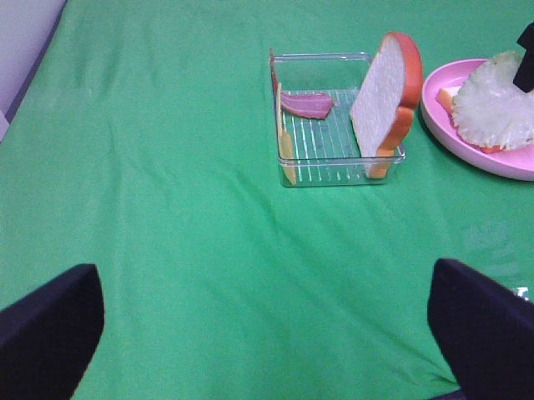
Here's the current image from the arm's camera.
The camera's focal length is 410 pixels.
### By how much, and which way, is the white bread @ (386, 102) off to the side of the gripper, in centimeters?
right: 12.8cm

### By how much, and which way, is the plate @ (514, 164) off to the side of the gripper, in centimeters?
right: 27.2cm

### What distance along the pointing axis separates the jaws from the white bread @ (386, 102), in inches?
12.5in

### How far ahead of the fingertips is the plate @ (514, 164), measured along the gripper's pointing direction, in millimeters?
318mm

